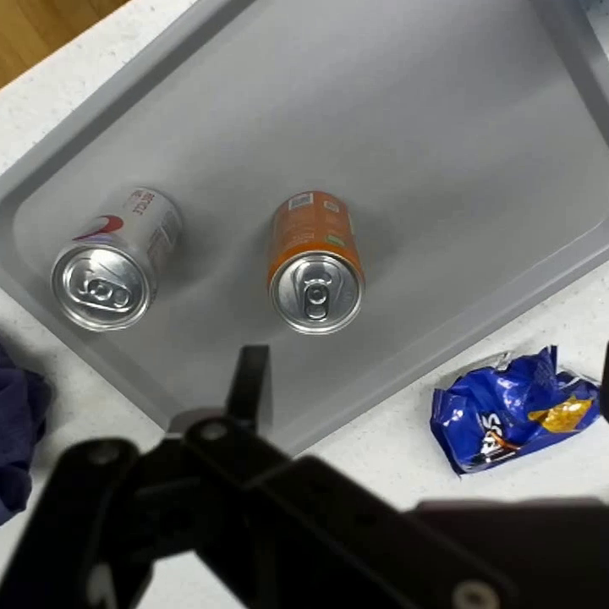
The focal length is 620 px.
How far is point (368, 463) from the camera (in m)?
0.55
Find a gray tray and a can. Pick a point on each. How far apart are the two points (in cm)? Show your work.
Gray tray: pixel (437, 108), depth ≈ 40.9 cm
Can: pixel (317, 273), depth ≈ 34.7 cm
Gap in the image plane ≈ 13.7 cm
Depth gap = 40.9 - 34.7 = 6.2 cm
Total distance = √(gap in the image plane² + depth gap²) = √(13.7² + 6.2²) = 15.0 cm
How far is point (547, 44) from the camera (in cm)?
39.4
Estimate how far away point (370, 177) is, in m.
0.43
